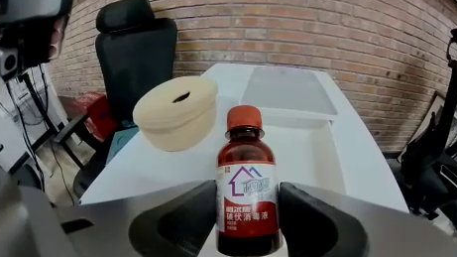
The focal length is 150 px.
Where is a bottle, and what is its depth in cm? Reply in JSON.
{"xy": [248, 228], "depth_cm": 7.7}
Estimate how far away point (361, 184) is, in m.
0.23
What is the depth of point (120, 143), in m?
0.61
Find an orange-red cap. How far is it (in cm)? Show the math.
Position in the image: (243, 115)
Endpoints: (227, 118), (261, 116)
Apparent size = sqrt((261 - 227)^2 + (118 - 116)^2) = 34 px
Real size: about 2.6 cm
Distance from the camera = focal length * real size / apparent size = 150 * 2.6 / 34 = 11.5 cm
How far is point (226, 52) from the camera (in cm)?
78.8
